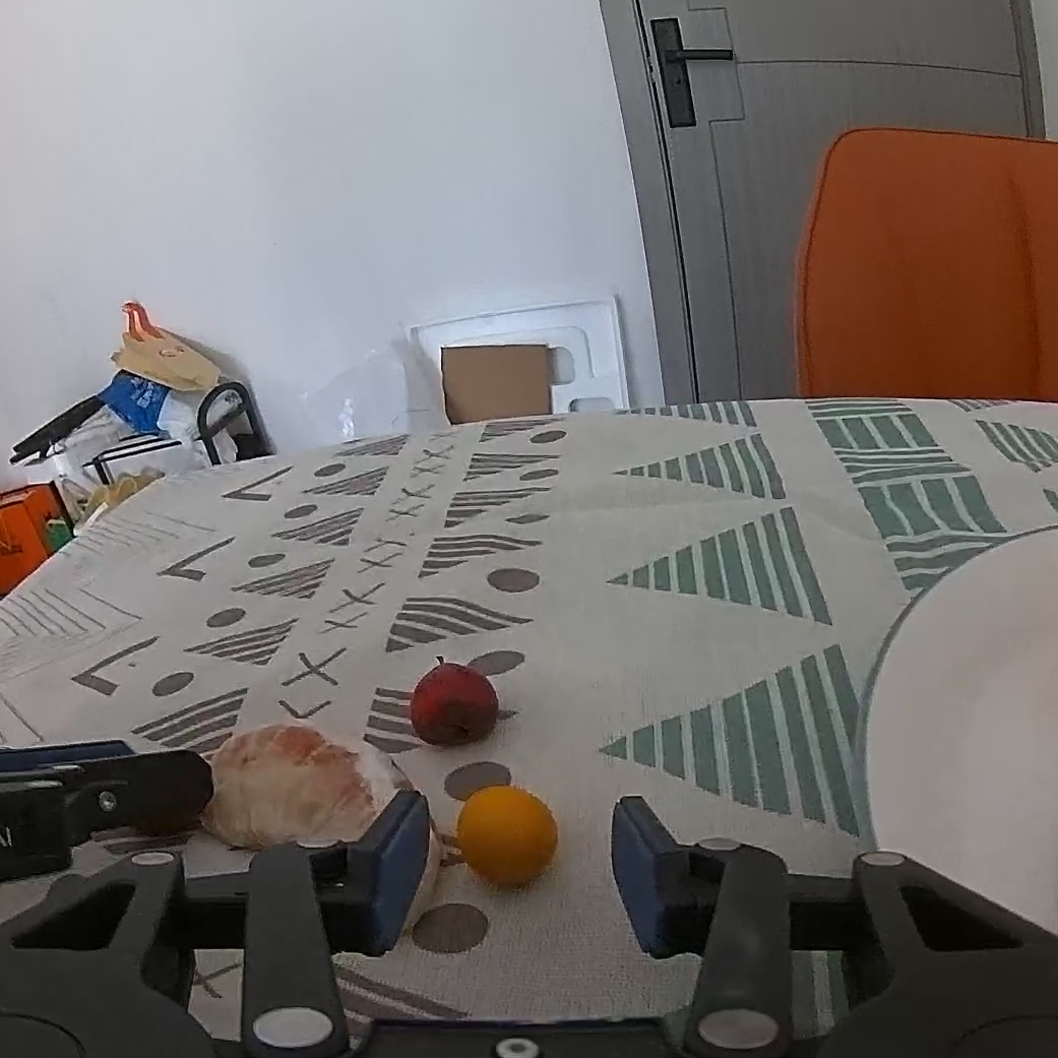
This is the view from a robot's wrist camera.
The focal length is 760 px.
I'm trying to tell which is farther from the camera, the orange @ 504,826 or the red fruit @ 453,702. The red fruit
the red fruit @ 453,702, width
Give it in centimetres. 2.5 centimetres
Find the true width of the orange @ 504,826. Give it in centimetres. 2.4 centimetres
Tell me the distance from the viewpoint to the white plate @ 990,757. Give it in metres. 0.154 metres
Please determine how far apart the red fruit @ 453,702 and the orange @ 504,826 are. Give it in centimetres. 4.8 centimetres
